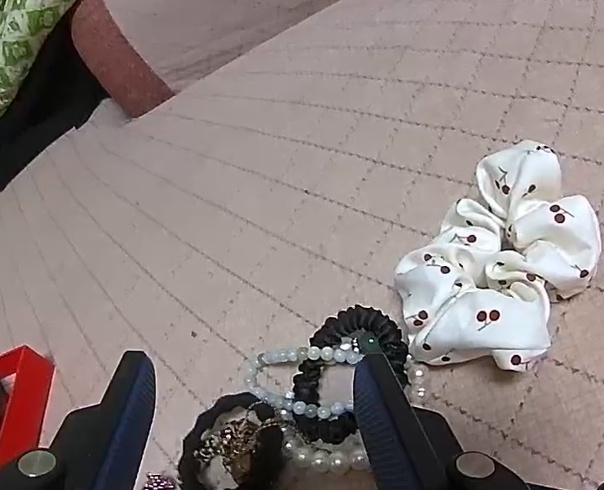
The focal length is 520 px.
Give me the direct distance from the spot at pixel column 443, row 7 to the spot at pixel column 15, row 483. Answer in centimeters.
40.1 cm
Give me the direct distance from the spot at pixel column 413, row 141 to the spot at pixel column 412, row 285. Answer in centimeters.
12.1 cm
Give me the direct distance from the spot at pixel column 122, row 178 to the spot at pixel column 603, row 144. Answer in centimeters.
42.7 cm
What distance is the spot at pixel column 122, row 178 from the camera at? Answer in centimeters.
49.2 cm
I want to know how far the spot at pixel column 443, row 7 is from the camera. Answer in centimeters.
36.1 cm
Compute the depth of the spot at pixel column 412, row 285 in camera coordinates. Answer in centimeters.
20.0 cm
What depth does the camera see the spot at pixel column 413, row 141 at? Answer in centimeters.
29.2 cm
